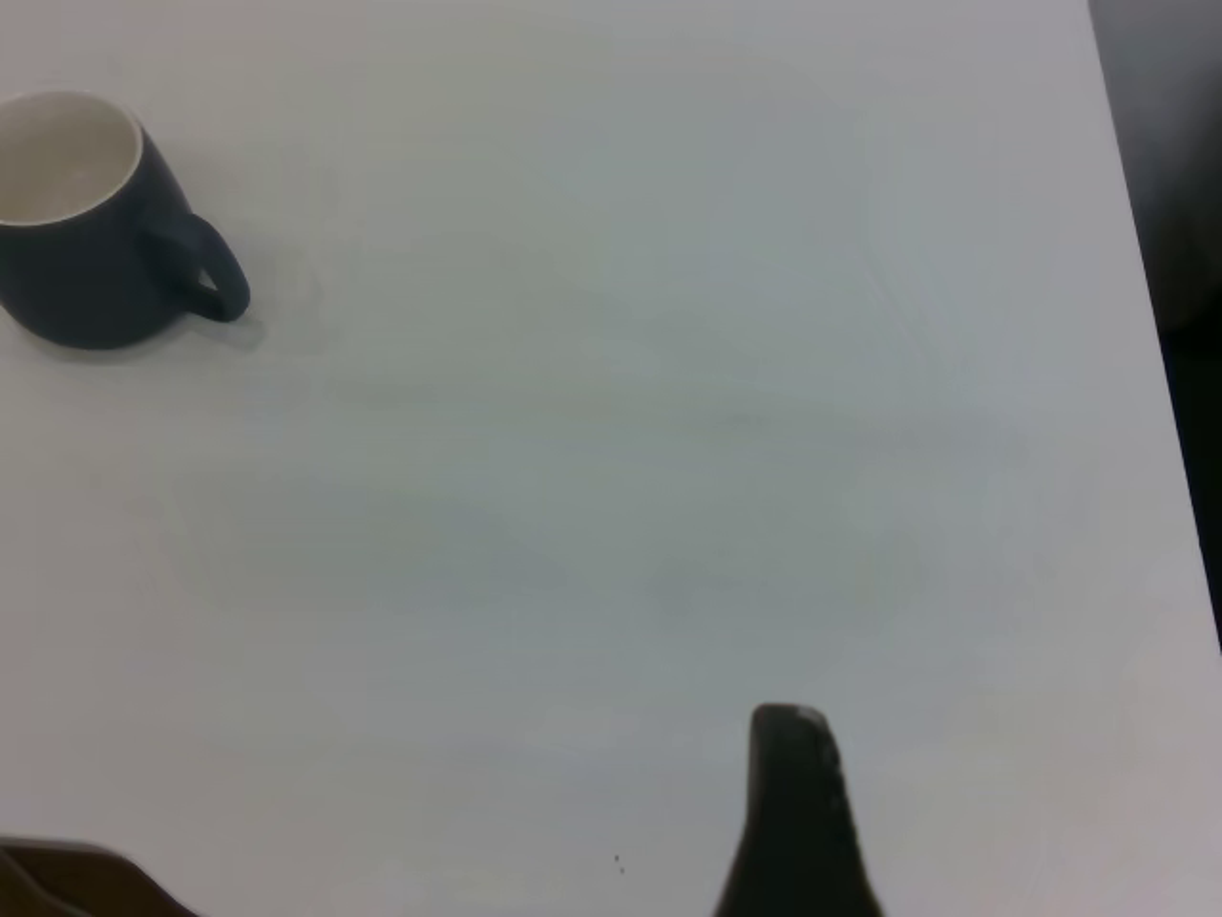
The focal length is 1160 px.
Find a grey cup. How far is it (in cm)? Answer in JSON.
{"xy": [86, 228], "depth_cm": 48.9}
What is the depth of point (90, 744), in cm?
46.9
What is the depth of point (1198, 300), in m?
1.07
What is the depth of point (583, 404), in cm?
54.9
